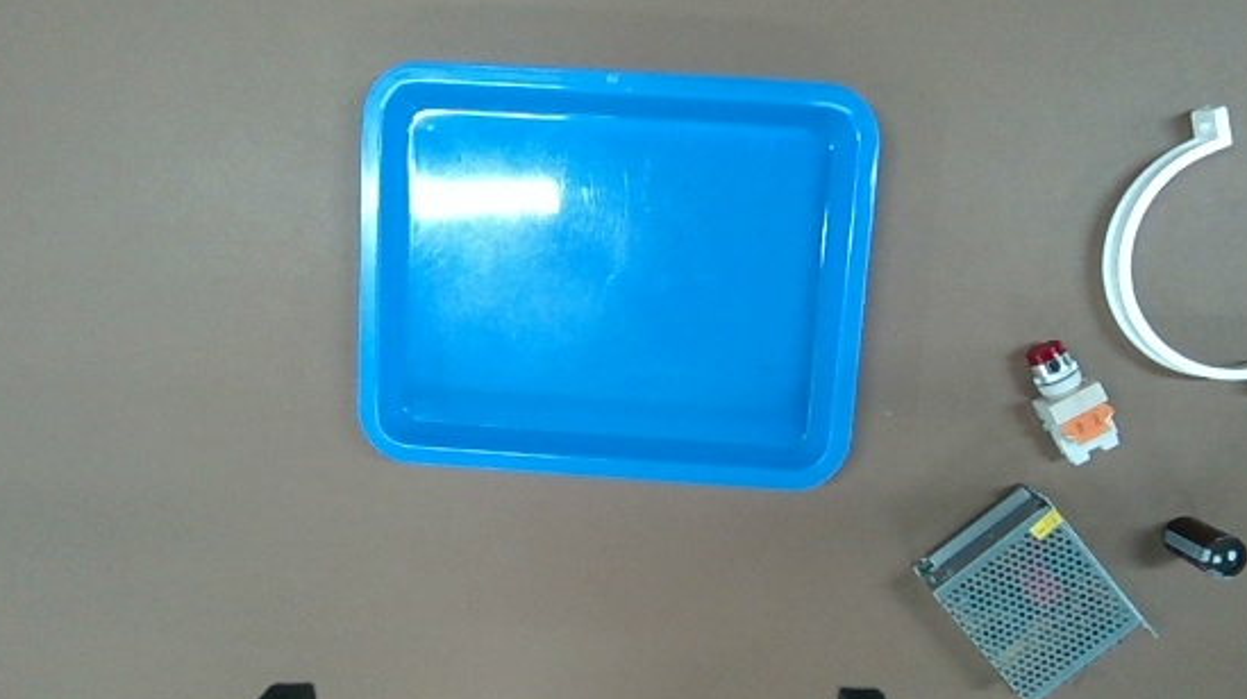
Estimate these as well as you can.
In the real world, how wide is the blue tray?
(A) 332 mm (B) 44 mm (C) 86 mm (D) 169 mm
(A) 332 mm
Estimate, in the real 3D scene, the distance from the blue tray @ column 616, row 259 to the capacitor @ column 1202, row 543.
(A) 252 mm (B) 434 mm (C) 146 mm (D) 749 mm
(B) 434 mm
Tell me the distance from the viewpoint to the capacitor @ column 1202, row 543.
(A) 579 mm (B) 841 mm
(A) 579 mm
